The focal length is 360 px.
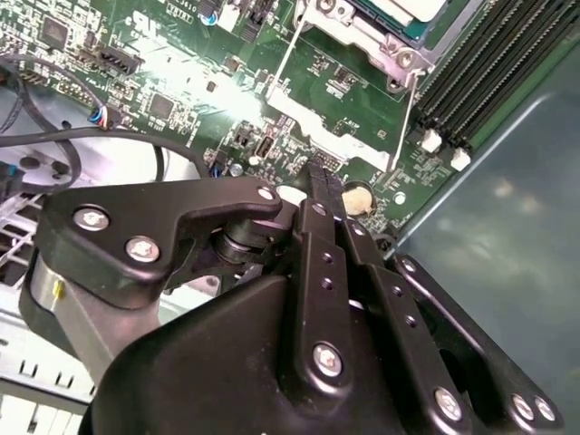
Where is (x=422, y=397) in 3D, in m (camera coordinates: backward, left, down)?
(-0.064, -0.024, 0.033)

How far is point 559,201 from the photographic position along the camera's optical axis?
0.15m

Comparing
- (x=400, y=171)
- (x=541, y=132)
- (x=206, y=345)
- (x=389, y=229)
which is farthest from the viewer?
(x=389, y=229)

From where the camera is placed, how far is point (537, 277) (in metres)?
0.17

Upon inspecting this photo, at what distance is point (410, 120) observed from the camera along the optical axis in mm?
193

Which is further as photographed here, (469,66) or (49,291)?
(469,66)

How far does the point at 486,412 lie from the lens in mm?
81

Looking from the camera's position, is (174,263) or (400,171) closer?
(174,263)

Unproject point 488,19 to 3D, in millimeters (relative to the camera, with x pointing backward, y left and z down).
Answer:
(-166, -94, -92)

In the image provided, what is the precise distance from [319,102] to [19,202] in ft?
0.58

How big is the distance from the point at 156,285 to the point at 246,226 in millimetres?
42

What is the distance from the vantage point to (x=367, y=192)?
0.704ft

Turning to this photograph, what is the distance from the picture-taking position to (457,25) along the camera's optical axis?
6.59 inches

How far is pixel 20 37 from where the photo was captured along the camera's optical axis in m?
0.18

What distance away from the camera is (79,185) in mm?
234

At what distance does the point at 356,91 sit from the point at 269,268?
0.12m

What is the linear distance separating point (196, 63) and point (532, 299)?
20.9 centimetres

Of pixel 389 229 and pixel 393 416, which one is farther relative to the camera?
pixel 389 229

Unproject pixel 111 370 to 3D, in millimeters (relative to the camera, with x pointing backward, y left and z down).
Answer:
(-55, 28, 24)

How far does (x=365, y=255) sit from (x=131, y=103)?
0.15 meters

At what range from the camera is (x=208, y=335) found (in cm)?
6.5

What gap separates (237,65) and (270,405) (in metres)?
0.17

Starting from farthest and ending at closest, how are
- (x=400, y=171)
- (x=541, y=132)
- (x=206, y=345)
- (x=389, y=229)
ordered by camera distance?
(x=389, y=229), (x=400, y=171), (x=541, y=132), (x=206, y=345)
